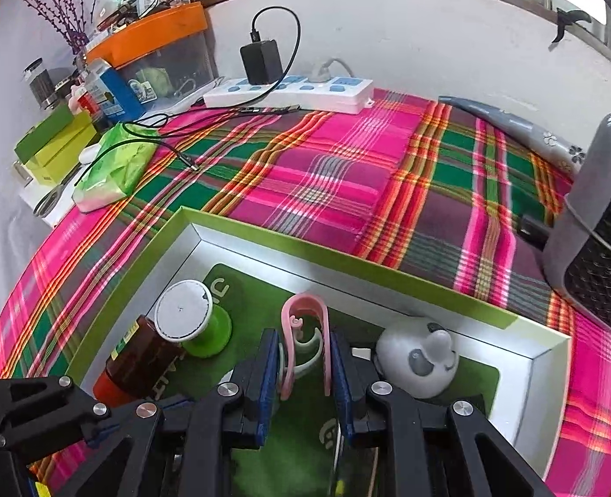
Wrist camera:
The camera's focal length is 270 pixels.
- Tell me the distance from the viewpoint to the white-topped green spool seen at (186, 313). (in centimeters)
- That's 12 cm.
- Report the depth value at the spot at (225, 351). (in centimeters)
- Roughly 13 cm from the viewpoint.
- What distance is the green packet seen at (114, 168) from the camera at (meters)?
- 0.24 m from the camera.
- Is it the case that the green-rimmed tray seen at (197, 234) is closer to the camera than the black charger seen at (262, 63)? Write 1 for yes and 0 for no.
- 1
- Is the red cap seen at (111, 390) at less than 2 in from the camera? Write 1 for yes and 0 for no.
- 0
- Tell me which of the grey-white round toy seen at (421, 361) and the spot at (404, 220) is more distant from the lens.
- It's the spot at (404, 220).
